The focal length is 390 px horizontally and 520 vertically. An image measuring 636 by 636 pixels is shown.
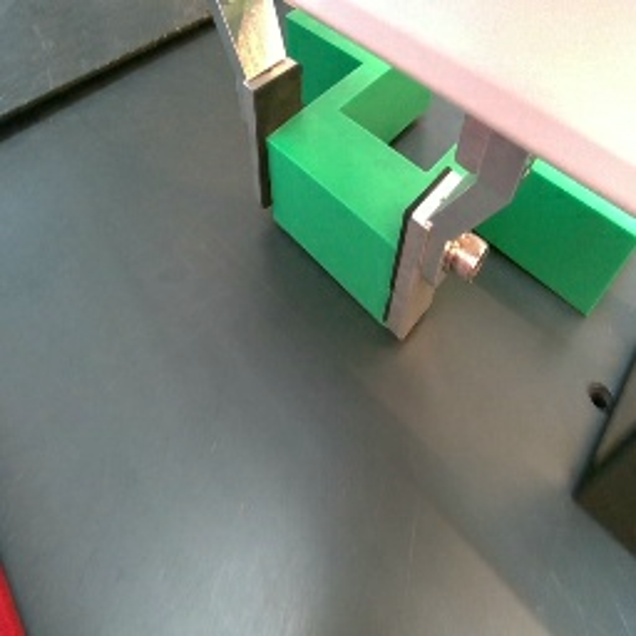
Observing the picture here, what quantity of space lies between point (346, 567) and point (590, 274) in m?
0.11

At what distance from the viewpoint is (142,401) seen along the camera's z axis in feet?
0.42

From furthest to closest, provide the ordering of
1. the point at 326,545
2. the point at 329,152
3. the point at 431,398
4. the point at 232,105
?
the point at 232,105, the point at 329,152, the point at 431,398, the point at 326,545

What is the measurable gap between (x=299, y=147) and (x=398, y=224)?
0.05 meters

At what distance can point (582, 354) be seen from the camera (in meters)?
0.13

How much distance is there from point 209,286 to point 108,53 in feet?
0.50

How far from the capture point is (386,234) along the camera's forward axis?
0.13m

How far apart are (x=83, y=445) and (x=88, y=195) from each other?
0.329ft

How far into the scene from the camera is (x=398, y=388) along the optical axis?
5.03 inches

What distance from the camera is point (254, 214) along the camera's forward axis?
0.17 metres

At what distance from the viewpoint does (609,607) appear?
0.10m

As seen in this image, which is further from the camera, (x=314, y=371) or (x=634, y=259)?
(x=634, y=259)

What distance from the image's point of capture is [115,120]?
0.690 ft

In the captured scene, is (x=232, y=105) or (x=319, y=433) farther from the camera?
(x=232, y=105)

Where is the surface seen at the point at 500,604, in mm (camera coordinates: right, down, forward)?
(48, 54, 97)

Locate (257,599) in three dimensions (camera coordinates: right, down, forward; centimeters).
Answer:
(-1.4, 5.4, 9.9)

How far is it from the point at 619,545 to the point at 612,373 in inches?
1.74

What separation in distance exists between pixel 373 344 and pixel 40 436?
111mm

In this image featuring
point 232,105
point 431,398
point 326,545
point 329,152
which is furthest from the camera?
point 232,105

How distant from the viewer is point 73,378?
5.22 inches

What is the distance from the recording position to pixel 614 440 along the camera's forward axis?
10.3cm

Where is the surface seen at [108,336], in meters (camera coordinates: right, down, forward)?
(-0.074, 0.004, 0.141)

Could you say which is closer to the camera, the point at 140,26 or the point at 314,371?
the point at 314,371
